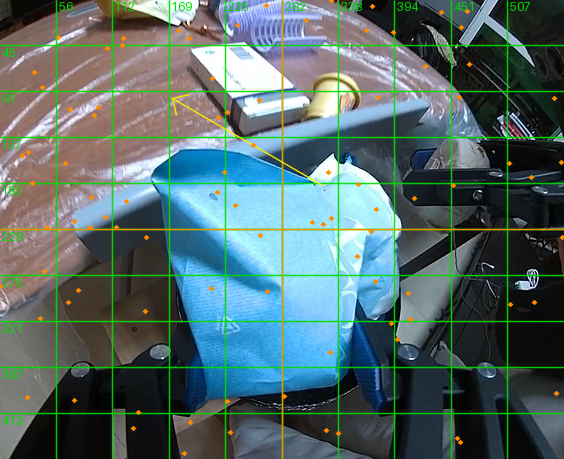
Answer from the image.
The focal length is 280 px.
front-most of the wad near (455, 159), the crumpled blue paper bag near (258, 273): crumpled blue paper bag
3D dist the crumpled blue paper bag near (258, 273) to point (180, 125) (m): 0.127
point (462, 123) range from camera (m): 0.315
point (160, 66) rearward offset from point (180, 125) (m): 0.026
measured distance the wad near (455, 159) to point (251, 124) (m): 0.114
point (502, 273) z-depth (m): 1.053
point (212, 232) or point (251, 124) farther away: point (251, 124)
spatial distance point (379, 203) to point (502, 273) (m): 1.431
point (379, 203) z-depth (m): 0.111
